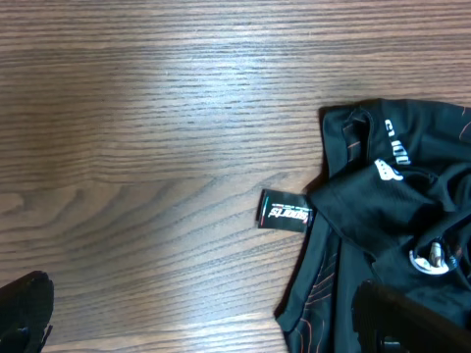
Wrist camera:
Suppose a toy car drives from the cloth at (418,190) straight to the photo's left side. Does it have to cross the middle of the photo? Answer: Yes
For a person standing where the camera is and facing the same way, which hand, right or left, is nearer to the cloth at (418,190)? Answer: Right
